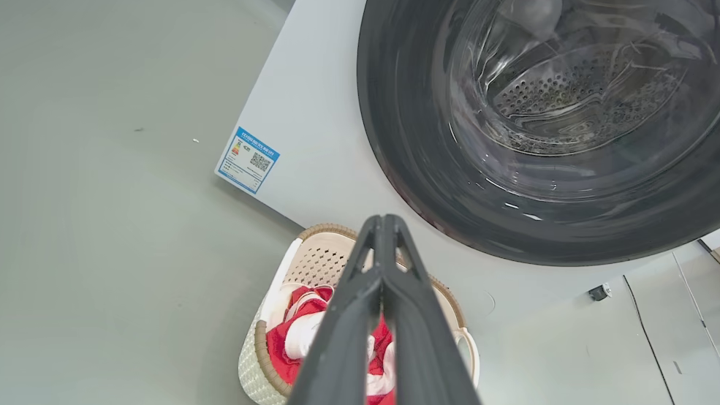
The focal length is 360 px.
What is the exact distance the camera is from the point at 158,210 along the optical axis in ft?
1.816

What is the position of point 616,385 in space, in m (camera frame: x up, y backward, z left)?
(-0.561, -1.006, -0.784)

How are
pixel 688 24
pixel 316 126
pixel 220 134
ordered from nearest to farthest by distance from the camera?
1. pixel 688 24
2. pixel 316 126
3. pixel 220 134

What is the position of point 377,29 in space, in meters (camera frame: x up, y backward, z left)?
(0.185, -0.385, -0.019)

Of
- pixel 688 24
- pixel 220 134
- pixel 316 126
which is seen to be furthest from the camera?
pixel 220 134

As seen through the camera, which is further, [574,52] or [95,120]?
[95,120]

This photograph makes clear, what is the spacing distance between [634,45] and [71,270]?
71.4 cm

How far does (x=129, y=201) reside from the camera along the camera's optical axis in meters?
0.536

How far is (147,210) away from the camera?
1.779ft

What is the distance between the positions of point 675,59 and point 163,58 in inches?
33.45

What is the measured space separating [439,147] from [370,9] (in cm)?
18.0

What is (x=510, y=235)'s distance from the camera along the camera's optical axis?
0.502 meters

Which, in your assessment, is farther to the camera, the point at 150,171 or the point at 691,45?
the point at 150,171

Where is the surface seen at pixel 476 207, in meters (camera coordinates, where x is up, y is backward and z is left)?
(-0.007, -0.491, -0.163)

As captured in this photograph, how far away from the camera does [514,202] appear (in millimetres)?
488

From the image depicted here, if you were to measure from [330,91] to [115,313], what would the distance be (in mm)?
385

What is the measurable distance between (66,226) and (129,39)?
443 millimetres

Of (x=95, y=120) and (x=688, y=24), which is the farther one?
(x=95, y=120)

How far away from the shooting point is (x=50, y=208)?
47.2 cm

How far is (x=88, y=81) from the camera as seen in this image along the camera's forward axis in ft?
2.031

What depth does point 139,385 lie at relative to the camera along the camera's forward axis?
16.07 inches

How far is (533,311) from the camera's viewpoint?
62.0cm

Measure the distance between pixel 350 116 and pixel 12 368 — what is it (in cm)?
46.3
